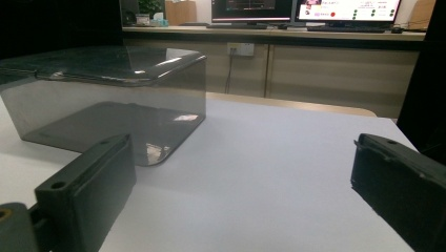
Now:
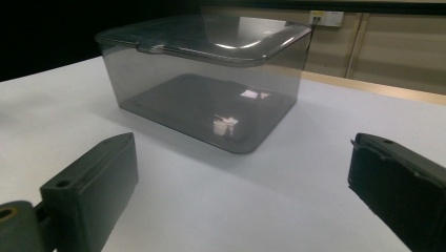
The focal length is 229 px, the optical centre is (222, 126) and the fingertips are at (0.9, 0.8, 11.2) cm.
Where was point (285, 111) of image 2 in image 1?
[194, 126]
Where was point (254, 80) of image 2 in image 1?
[156, 100]
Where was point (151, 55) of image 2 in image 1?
[52, 82]
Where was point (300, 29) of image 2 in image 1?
[198, 56]
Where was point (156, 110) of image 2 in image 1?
[65, 137]
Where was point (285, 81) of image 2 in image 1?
[191, 100]
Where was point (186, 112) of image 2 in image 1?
[96, 135]
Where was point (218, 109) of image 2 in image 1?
[127, 129]
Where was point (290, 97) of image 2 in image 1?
[199, 114]
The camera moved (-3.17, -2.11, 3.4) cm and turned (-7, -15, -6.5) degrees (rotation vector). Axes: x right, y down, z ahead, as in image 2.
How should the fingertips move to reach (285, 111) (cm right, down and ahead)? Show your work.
In image 1: (194, 126)
Lens distortion: small
Without the rotation = (194, 126) rotated by (7, 15, 6.5) degrees = (256, 98)
Parallax in x = 256 - 285 = -29 px
Pixels from centre = 256 - 222 = 34 px
Depth = (focal length * move right - pixels from centre * move ahead) / parallax = (229 * (-3.17) - 34 * 3.4) / (-29) = (-725.93 - 115.6) / (-29) = -841.53 / (-29) = 29.0 cm
Right of the camera ~ 8.1 cm
Down from the camera ~ -1.8 cm
From the fingertips = (right, down, depth) - fingertips = (8.1, -1.8, 29.0) - (0.9, 0.8, 11.2) = (7.2, -2.6, 17.8) cm
Between the fingers? no
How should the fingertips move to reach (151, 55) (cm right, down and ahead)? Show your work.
In image 1: (52, 82)
Lens distortion: small, but the parallax is too slight for a reliable depth
Depth by eye ~ 24.3 cm
Right of the camera = (x - centre x) * depth / focal length = (151 - 222) * 24.3 / 229 = -7.5 cm
Down from the camera = (y - centre y) * depth / focal length = (55 - 126) * 24.3 / 229 = -7.5 cm
From the fingertips = (right, down, depth) - fingertips = (-7.5, -7.5, 24.3) - (0.9, 0.8, 11.2) = (-8.4, -8.3, 13.1) cm
Between the fingers? no
